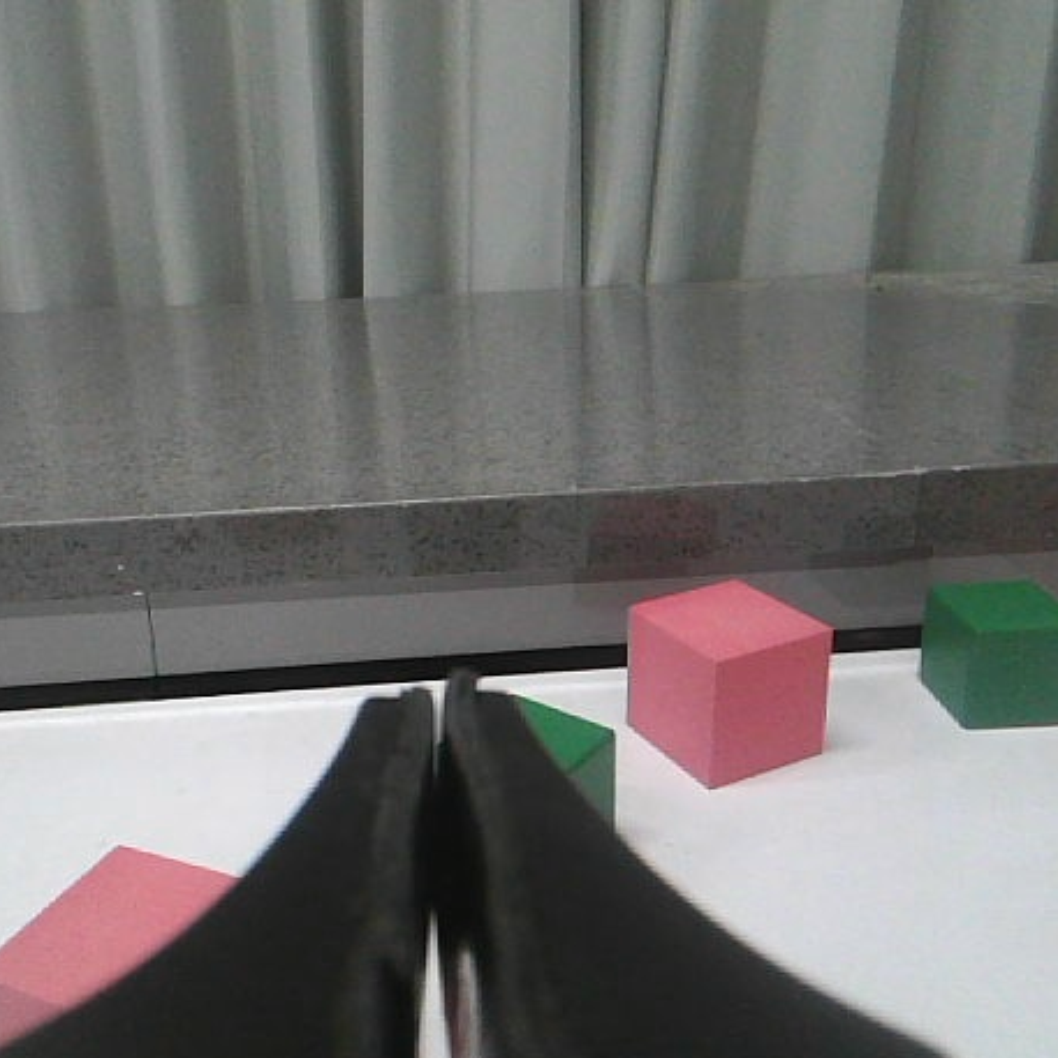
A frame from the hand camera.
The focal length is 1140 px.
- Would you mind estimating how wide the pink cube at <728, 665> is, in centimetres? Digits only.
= 8.2
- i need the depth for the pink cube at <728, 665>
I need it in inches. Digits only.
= 18.0
